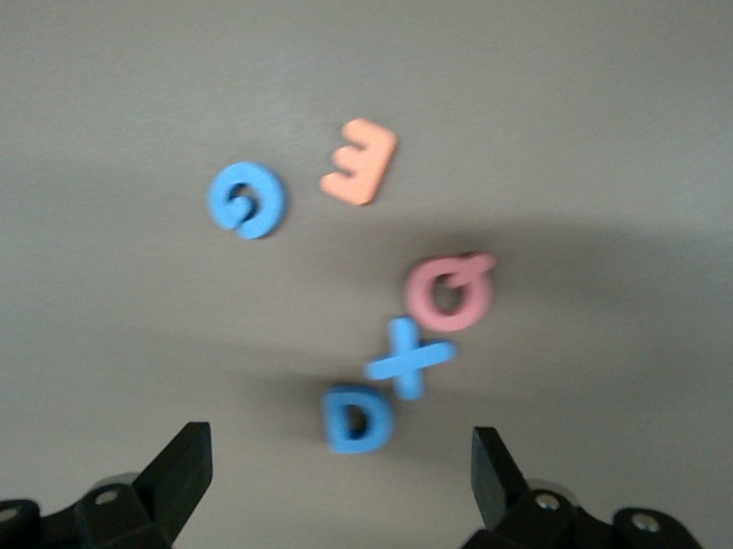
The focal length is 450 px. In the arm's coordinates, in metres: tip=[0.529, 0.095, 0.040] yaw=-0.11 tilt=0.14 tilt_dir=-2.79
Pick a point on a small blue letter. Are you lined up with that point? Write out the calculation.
Small blue letter: at (347, 440)
Spot straight below the gripper: (358, 402)
Gap right in the picture ≈ -0.006 m
Gap up in the picture ≈ -0.020 m
Picture right, in the arm's axes = (cos(yaw), sin(yaw)) = (cos(-0.11), sin(-0.11)) = (0.994, -0.110)
Picture up, in the arm's axes = (-sin(yaw), cos(yaw)) = (0.110, 0.994)
Move = gap right × picture right + gap up × picture up = -0.006 × (0.994, -0.110) + (-0.020) × (0.110, 0.994) = (-0.008, -0.019) m
Target = tip + move = (0.529, 0.095) + (-0.008, -0.019) = (0.521, 0.076) m
Length of the move = √((-0.008)² + (-0.019)²) = 0.021 m
Lined up (within 0.02 m)? 0.021 ≥ 0.02, so no
